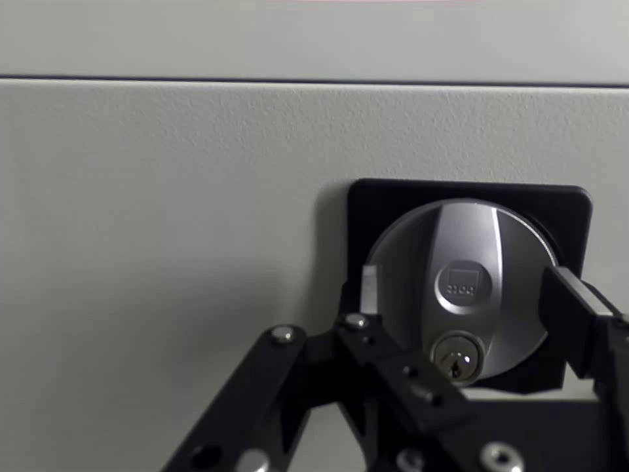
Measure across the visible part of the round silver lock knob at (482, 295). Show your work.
Real size ≈ 7.7 cm
Opposite edges: (389, 227), (544, 340)
Size in pixels = √((544 - 389)² + (340 - 227)²) = 192 px
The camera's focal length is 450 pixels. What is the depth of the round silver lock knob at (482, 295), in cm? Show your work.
Depth = focal length × real size / size in pixels = 450 × 7.7 / 192 = 18.0 cm
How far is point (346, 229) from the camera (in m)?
0.190
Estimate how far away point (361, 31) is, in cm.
19.6
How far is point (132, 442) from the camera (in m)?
0.224
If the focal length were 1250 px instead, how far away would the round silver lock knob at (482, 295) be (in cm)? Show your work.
Depth = focal length × real size / size in pixels = 1250 × 7.7 / 192 = 50.1 cm
